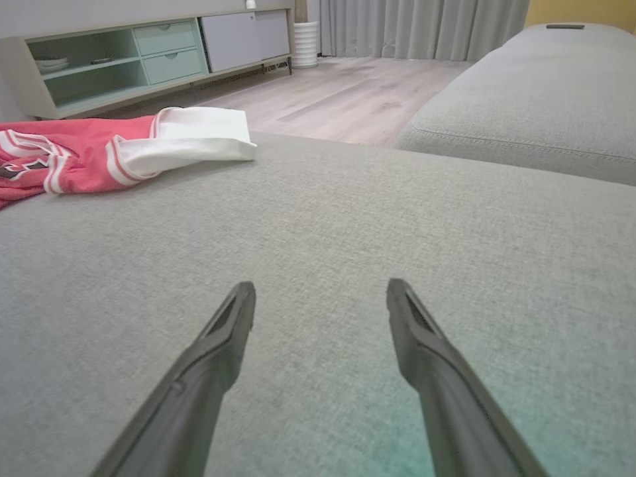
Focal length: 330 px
### the depth at point 513,178 (centimetres)? Number only.
27.7

### Please determine how far apart point 38,450 and point 412,42 are. (Unit: centimetres) Number only.
406.6

### Distance of point 364,20 relative to point 587,346 (centimetres)? Number only.
418.4

### What's nearer the camera in this picture, point 587,346 or point 364,20?
point 587,346

### Say whether point 38,450 is located less than 5 centimetres from the camera that shot this.
no

### How far back from the lens is point 412,42 (centimetres)? Number only.
344.8

